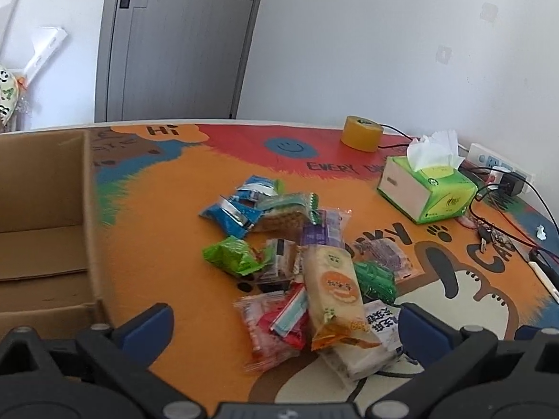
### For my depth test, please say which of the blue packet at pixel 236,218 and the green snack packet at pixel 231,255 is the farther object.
the blue packet

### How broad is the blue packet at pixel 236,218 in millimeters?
31 mm

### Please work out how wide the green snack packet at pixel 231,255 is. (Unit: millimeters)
30 mm

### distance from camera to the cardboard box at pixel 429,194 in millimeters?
442 mm

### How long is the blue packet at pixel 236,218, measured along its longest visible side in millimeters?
44 mm

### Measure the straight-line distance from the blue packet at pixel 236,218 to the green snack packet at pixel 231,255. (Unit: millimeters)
62 mm

